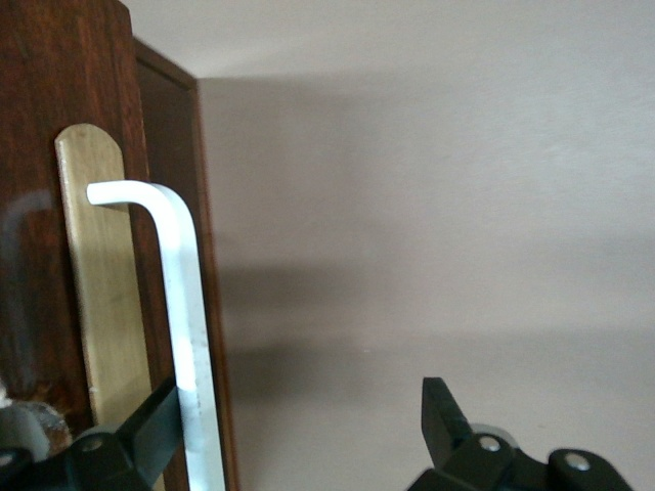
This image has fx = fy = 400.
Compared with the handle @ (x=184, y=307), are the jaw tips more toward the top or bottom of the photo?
The jaw tips are closer to the bottom edge than the handle @ (x=184, y=307).

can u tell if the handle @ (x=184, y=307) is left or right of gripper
Confirmed: left.

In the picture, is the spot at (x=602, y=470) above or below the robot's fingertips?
The spot at (x=602, y=470) appears below the robot's fingertips in the picture.

